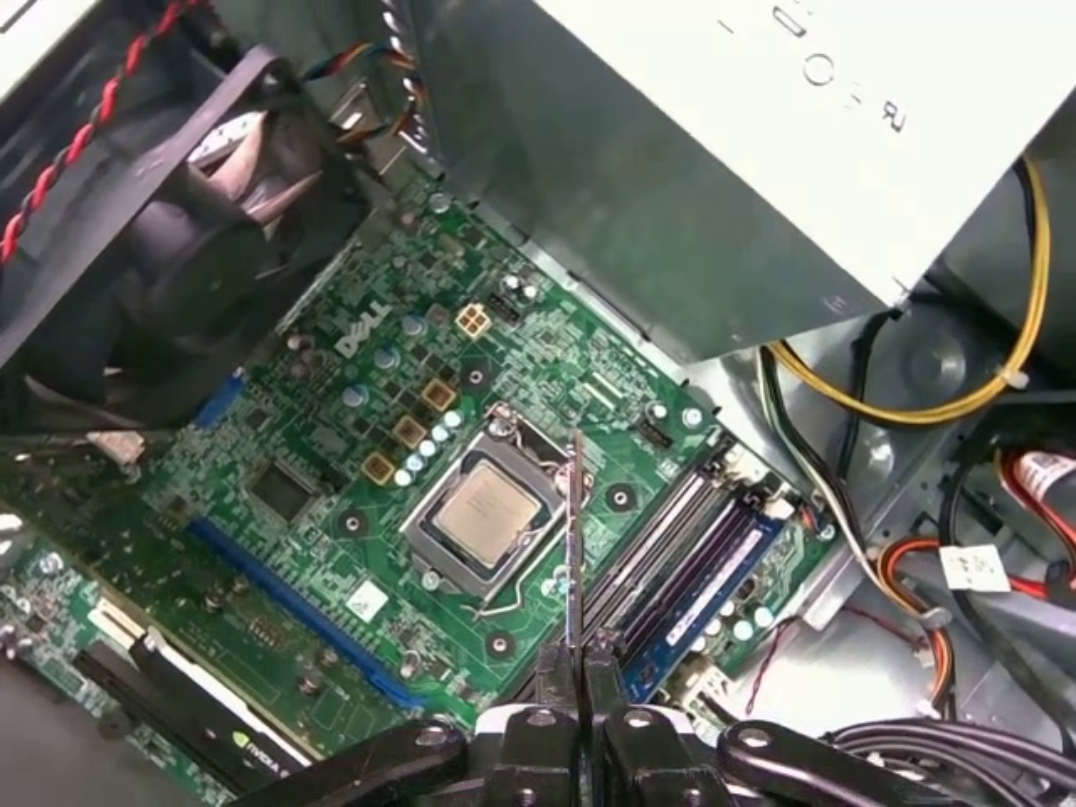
How wide is the CPU socket, so I know how far to open the claw?
(A) 5 cm (B) 2 cm
A
Work out how far the CPU socket is from the camera's viewpoint.
(A) 26 cm (B) 15 cm
A
How long is the CPU socket at its longest point?
(A) 2 cm (B) 1 cm (C) 4 cm (D) 7 cm
D
